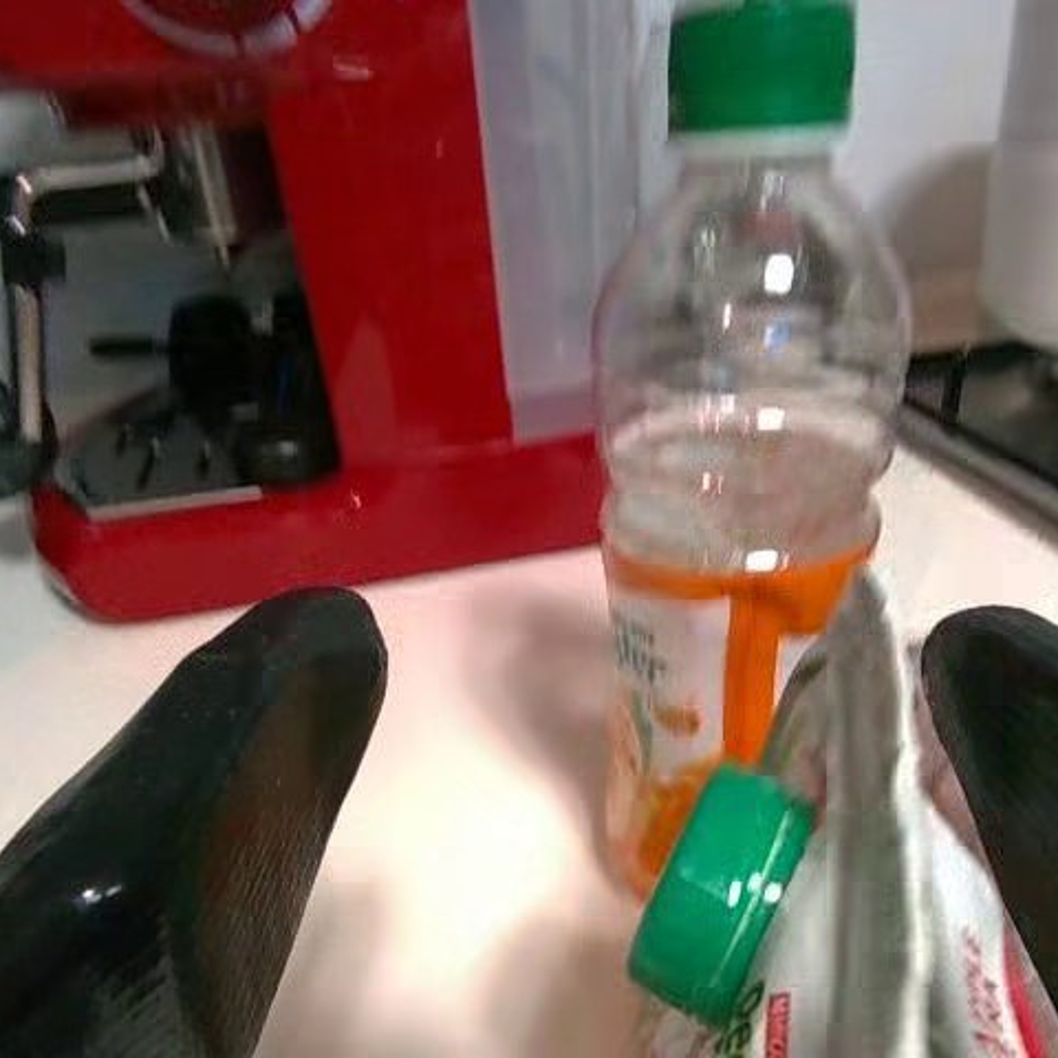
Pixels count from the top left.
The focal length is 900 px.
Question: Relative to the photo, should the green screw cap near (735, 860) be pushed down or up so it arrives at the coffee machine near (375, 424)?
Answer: up

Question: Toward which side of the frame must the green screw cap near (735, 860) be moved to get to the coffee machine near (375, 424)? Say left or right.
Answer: left

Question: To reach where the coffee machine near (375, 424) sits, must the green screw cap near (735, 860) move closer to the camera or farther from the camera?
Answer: farther

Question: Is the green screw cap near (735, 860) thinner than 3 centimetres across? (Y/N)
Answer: Y

